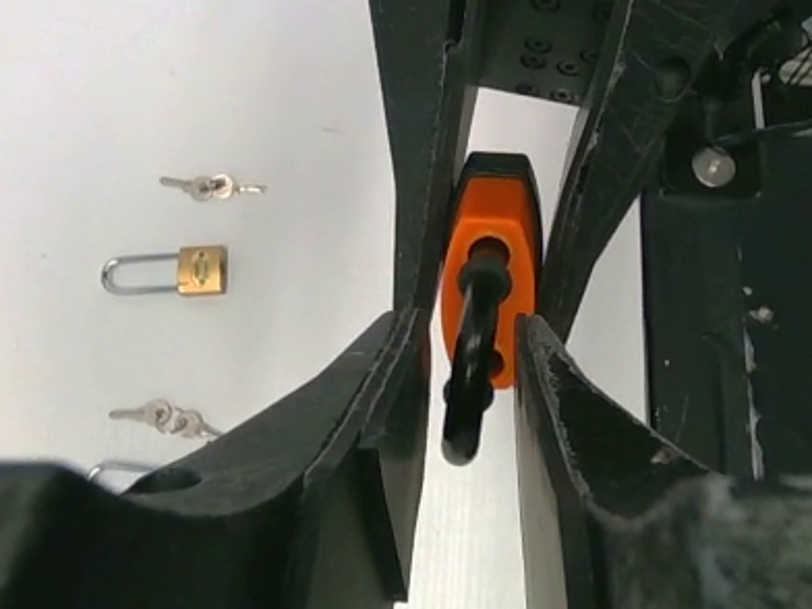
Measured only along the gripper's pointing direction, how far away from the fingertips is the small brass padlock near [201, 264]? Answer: Approximately 21.9 centimeters
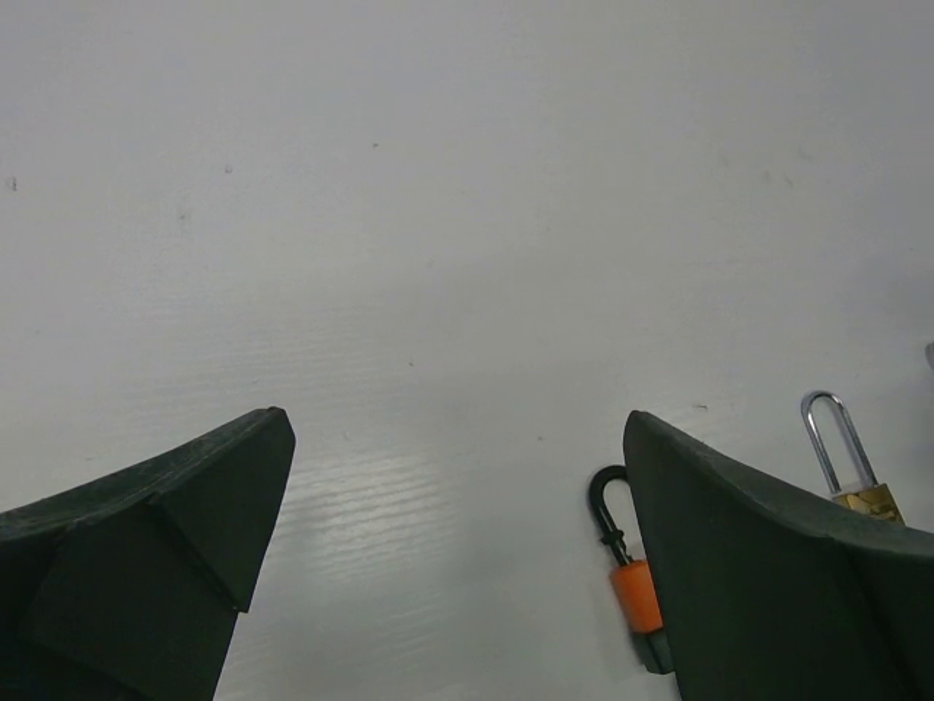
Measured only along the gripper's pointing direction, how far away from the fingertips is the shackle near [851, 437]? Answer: Approximately 8.1 centimeters
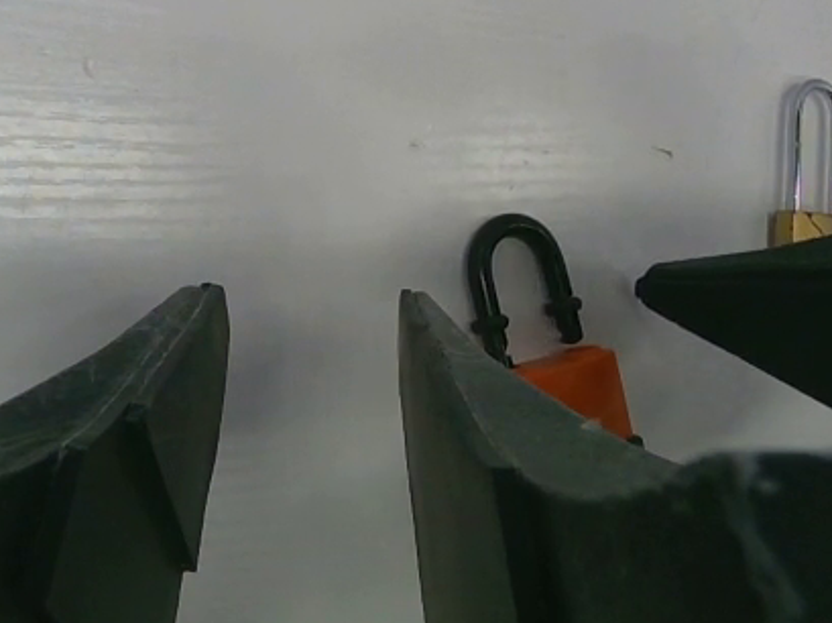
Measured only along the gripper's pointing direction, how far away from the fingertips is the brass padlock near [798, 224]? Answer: Approximately 8.6 centimeters
